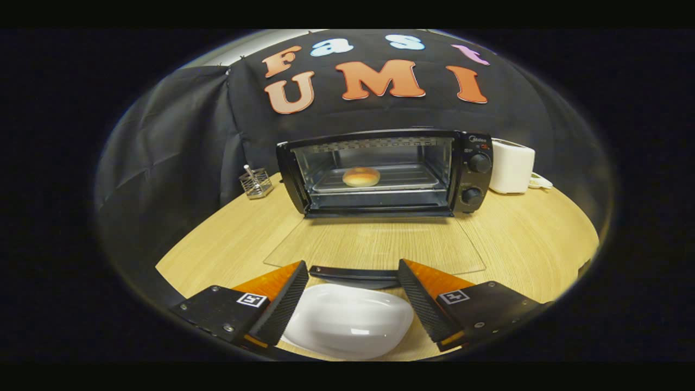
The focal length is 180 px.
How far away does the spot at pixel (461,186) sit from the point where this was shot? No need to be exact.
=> The distance from the camera to the spot at pixel (461,186) is 243mm.
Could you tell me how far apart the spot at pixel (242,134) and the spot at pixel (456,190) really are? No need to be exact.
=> The straight-line distance between the spot at pixel (242,134) and the spot at pixel (456,190) is 1089mm.
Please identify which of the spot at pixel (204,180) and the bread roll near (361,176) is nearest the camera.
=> Of the spot at pixel (204,180) and the bread roll near (361,176), the shallower in depth is the bread roll near (361,176).
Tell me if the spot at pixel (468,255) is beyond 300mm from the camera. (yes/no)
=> No
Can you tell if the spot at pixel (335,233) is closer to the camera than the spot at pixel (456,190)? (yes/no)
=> No
